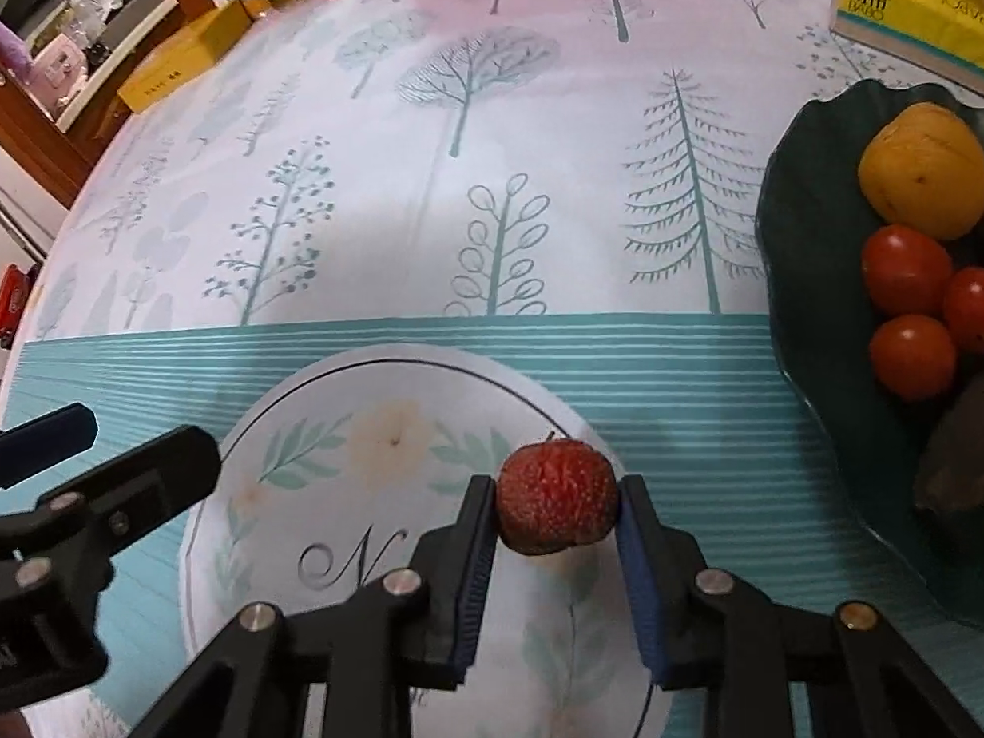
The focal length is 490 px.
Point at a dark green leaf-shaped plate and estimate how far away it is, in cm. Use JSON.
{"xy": [818, 260], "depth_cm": 14.5}
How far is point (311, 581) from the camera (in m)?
0.146
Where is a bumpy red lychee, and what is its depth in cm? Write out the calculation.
Pixel: (556, 493)
Edges: (495, 502), (616, 483)
Size in pixels = √((616 - 495)² + (502 - 483)²) = 122 px
Real size ≈ 2.8 cm
Distance = focal length · real size / size in pixels = 490 · 2.8 / 122 = 11.2 cm
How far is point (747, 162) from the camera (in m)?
0.185
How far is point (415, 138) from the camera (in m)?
0.223
